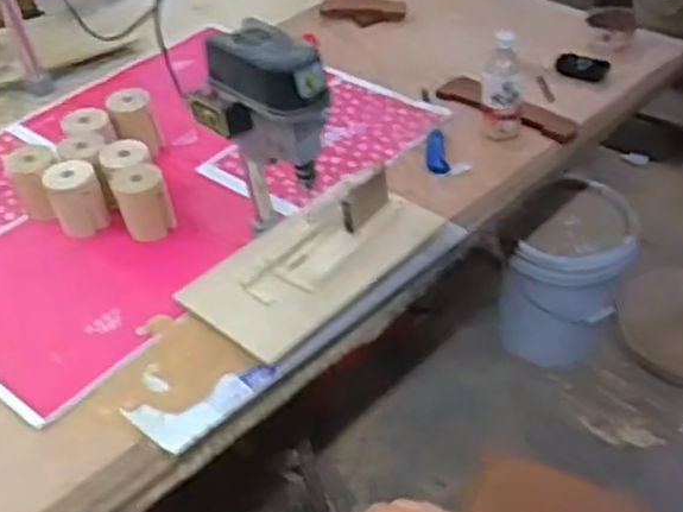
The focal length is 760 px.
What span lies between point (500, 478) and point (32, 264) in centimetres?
81.7

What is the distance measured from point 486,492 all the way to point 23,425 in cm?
70.8

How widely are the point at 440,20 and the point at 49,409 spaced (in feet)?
3.683

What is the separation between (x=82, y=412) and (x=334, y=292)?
374 millimetres

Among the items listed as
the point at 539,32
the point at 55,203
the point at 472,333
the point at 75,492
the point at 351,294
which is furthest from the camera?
the point at 472,333

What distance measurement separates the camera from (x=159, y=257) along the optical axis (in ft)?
4.128

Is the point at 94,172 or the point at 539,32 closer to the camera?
the point at 94,172

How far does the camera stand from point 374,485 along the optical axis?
162.1 centimetres

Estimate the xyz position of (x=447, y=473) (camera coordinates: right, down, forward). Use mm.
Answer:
(232, 474, 1600)

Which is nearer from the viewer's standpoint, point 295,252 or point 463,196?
point 295,252

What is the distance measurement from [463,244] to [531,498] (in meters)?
0.429

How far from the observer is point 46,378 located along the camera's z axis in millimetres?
1053

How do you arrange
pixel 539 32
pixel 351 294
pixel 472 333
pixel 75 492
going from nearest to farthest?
pixel 75 492 → pixel 351 294 → pixel 539 32 → pixel 472 333

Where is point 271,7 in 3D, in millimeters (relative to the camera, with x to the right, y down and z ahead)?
(-155, -562, 1847)

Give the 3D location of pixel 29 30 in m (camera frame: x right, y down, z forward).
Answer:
(-0.604, -0.431, 1.597)

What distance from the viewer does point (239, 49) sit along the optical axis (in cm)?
97.4

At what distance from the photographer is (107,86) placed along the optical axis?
5.333 feet

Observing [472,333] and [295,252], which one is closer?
[295,252]

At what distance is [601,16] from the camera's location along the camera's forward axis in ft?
5.214

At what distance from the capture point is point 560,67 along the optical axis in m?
1.526

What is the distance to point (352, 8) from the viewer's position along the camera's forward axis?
70.15 inches

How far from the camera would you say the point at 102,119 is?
1376mm

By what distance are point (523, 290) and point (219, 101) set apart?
89.0 cm
